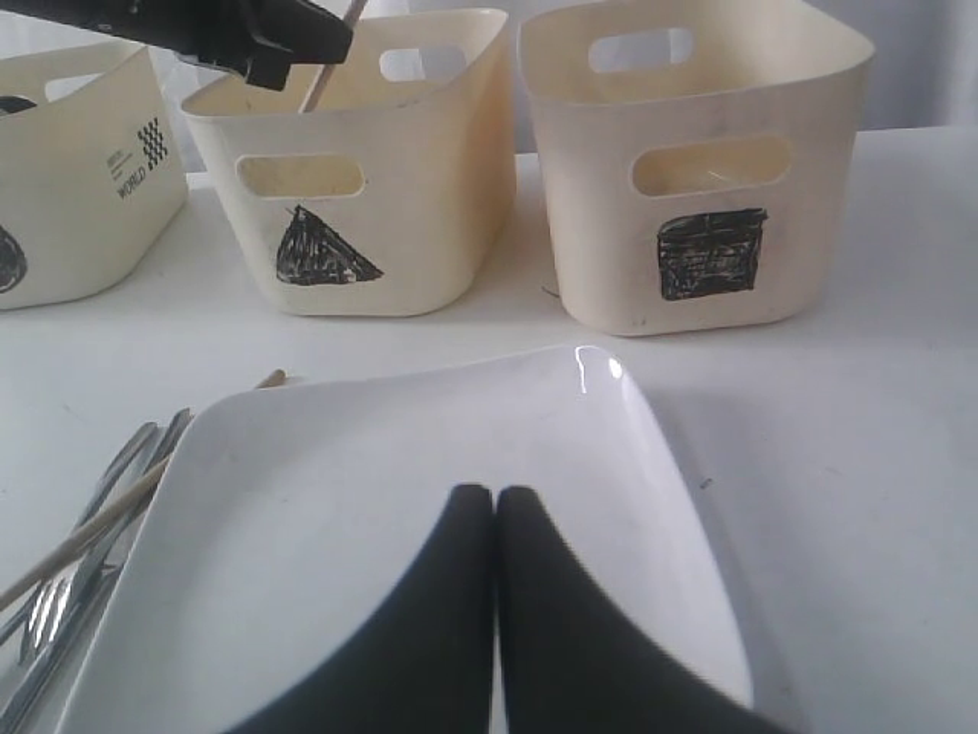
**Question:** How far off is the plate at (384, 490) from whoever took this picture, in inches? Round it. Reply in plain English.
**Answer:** Approximately 13 inches.

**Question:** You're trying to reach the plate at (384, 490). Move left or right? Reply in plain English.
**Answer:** Going by the photo, left.

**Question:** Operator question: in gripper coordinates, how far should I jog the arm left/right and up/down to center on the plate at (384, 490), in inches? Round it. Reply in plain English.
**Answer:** Go 2 inches to the left and 4 inches down.

